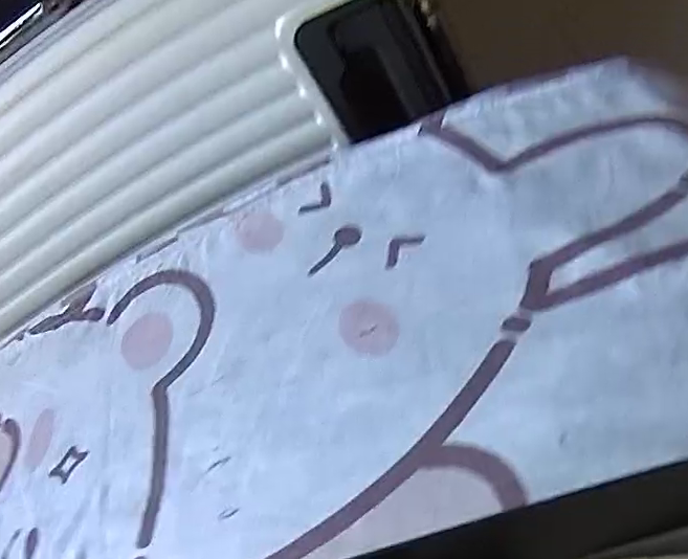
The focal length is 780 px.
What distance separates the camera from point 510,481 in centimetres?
31.0

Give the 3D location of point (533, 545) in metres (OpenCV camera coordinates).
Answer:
(0.061, 0.087, 0.239)

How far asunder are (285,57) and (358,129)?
7.6cm

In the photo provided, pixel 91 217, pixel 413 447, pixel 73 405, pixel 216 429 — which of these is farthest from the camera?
pixel 91 217

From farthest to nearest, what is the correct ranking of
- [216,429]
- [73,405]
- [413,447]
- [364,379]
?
[73,405]
[216,429]
[364,379]
[413,447]

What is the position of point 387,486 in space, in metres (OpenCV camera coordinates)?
(0.019, 0.092, 0.340)

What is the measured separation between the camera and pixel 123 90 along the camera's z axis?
49.8 centimetres

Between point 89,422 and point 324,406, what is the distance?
0.192 m

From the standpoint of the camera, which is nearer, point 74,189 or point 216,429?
point 216,429

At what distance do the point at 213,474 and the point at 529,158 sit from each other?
0.249m

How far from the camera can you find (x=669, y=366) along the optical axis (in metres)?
0.309

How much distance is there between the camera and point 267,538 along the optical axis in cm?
35.5

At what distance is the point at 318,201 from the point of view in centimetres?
50.6

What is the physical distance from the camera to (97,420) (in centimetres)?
49.1

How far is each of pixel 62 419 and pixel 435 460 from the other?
11.74 inches

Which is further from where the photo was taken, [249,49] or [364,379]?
[249,49]

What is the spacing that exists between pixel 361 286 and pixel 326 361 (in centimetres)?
5.1

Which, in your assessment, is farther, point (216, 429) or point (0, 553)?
point (0, 553)

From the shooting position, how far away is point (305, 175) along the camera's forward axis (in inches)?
20.53

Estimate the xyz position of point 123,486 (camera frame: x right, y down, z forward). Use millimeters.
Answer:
(-133, 112, 437)

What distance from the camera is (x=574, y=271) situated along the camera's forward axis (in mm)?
371

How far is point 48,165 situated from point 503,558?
0.427 meters

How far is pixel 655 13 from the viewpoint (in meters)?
0.833
